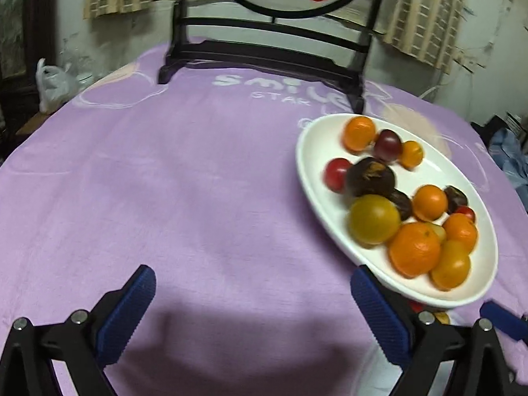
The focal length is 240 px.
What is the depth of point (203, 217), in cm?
18.3
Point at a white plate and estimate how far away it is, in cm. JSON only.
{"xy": [319, 141], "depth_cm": 24.3}
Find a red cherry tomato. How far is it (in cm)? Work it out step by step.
Location: (336, 168)
Edges: (330, 190), (341, 158)
Size in pixels = sqrt((341 - 330)**2 + (190 - 158)**2) = 34 px
Real size ~ 3.1 cm
Depth = focal length * real size / size in pixels = 240 * 3.1 / 34 = 21.9 cm
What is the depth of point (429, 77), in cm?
82.5
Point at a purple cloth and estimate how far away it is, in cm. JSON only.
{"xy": [242, 361], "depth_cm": 11.8}
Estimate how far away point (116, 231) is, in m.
0.16
